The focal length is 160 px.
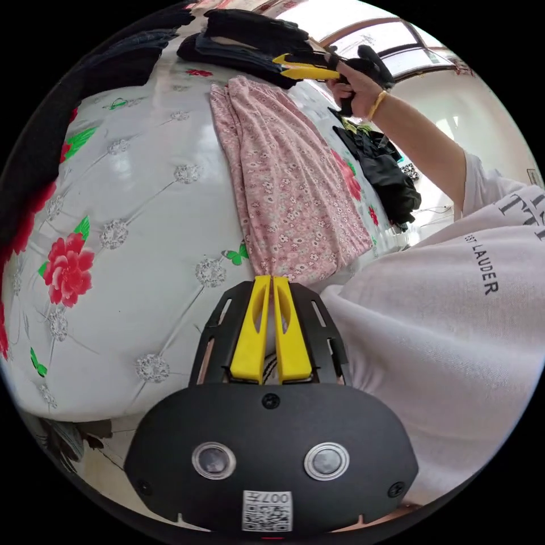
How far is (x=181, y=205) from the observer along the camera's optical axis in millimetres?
180

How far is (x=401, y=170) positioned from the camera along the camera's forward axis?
1.847 ft

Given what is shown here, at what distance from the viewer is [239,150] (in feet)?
0.755

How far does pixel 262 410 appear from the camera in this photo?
43 mm

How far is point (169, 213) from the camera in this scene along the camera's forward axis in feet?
0.556

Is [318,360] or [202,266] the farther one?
[202,266]

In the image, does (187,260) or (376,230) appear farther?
(376,230)

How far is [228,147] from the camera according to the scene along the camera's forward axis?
22.6 centimetres

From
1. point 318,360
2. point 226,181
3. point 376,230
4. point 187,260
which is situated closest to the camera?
point 318,360

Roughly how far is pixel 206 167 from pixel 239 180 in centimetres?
6.0

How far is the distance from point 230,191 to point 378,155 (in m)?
0.980

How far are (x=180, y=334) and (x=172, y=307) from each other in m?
0.031

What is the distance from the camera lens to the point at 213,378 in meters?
0.056

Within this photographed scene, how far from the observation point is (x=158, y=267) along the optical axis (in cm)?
15.4

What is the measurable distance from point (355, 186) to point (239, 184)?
0.474 m

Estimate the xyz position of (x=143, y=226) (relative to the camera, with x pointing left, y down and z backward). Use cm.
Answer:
(16.0, -6.1, -14.9)

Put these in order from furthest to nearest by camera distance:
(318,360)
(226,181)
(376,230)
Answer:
(376,230), (226,181), (318,360)

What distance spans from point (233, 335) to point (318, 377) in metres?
0.045

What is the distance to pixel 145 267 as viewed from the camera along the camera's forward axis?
0.146 m

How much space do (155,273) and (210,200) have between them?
4.99 inches

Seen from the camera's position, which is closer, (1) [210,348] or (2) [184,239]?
(1) [210,348]

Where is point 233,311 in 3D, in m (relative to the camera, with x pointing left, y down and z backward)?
(0.024, 0.020, -0.087)

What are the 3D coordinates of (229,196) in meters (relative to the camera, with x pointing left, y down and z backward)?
(0.072, -0.124, -0.223)
